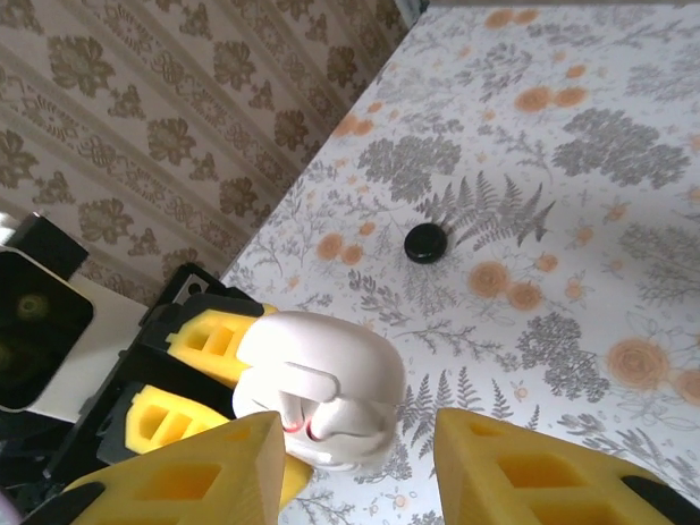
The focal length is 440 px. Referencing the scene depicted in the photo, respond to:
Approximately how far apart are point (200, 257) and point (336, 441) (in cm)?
65.2

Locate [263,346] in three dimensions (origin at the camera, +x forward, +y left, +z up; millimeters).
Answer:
(111, 22, -21)

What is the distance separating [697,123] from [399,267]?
32.0cm

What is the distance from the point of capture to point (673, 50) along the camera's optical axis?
1.512 feet

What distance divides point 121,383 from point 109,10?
20.90 inches

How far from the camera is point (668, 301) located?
356mm

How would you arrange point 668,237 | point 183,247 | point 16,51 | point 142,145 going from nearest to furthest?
point 668,237 → point 16,51 → point 142,145 → point 183,247

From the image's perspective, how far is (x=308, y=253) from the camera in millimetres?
598

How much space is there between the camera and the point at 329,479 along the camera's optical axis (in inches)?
17.05

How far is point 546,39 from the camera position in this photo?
0.561 m

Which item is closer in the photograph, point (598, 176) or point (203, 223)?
point (598, 176)

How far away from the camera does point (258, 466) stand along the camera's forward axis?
0.072 metres

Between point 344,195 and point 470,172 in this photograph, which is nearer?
point 470,172

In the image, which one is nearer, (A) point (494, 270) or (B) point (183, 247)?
(A) point (494, 270)

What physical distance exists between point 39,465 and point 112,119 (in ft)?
1.489

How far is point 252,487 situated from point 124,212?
2.067 feet

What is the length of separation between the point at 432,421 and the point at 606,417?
143 mm

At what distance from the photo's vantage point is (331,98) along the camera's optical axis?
763 mm

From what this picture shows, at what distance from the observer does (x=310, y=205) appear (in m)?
0.642

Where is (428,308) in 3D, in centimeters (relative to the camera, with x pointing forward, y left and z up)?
(46.6, -8.2, -4.9)

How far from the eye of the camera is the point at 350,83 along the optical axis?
2.543 ft

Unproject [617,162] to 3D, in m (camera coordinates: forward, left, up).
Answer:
(0.434, -0.266, 0.099)

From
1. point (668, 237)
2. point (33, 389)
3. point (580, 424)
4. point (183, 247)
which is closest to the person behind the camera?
point (33, 389)
